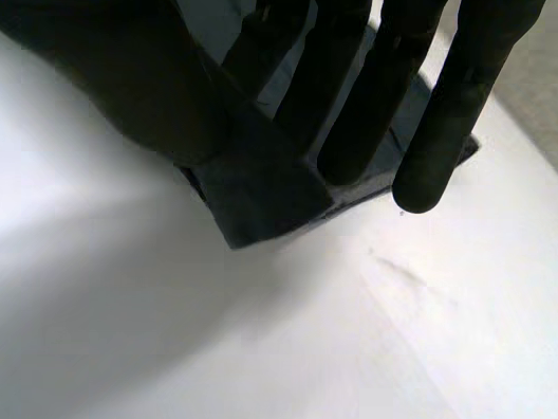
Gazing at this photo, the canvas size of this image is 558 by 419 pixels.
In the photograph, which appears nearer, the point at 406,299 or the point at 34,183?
the point at 34,183

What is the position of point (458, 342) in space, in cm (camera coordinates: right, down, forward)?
(12.8, 9.4, 29.5)

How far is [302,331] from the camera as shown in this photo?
22.8 cm

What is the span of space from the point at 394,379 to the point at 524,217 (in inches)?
12.75

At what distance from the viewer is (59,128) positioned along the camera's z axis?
21.4cm

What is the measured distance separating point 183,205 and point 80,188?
2.03 inches

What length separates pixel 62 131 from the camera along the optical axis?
0.214 m

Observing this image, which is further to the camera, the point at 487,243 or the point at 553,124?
the point at 553,124

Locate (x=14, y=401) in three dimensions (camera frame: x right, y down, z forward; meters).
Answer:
(-0.096, 0.069, 0.153)

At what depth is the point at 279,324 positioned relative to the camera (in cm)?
22.3

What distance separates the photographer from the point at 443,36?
2.305ft

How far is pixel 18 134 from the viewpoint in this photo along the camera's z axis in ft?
0.660

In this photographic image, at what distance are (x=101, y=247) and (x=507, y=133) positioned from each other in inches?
23.71

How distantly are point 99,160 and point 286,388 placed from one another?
0.150m

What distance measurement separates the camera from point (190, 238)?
22.1cm

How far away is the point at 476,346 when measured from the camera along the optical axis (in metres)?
0.304

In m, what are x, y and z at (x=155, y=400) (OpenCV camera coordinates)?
(-0.052, 0.080, 0.177)

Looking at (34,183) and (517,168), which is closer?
(34,183)

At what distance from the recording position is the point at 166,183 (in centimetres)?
23.1

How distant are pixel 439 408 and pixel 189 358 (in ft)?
0.531

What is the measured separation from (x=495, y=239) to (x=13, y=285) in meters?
0.395

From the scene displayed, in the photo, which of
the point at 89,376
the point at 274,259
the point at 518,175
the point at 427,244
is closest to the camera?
the point at 89,376

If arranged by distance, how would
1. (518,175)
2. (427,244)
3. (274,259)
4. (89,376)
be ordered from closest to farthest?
(89,376)
(274,259)
(427,244)
(518,175)
